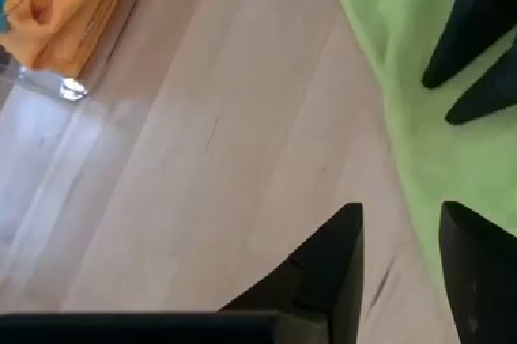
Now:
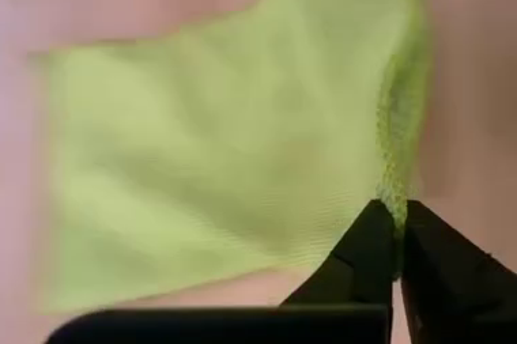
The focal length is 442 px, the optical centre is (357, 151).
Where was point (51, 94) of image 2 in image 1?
[370, 40]
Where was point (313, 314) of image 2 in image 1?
on the gripper
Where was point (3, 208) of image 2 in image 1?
[302, 126]
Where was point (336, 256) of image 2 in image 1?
on the gripper
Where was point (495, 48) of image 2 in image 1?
out of view
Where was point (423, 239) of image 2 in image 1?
on the gripper
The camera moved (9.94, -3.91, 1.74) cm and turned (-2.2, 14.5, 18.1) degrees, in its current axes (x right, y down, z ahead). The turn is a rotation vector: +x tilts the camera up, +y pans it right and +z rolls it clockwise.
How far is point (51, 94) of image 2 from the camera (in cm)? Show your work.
In image 1: (370, 40)
Lens distortion: small
Without the rotation = (370, 40) rotated by (2.2, -14.5, -18.1) degrees = (218, 37)
Parallax in x = 218 − 51 = 167 px
Pixels from centre = 218 − 357 = -139 px
Depth = (focal length × move right − pixels from centre × move ahead) ÷ parallax = (442 × 9.94 − (-139) × 1.74) ÷ 167 = (4393.48 − (-241.86)) ÷ 167 = 4635.34 ÷ 167 = 27.8 cm
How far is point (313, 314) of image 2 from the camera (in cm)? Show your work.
In image 1: it moves with the camera, so can't triangulate
Depth by eye ≈ 3.7 cm
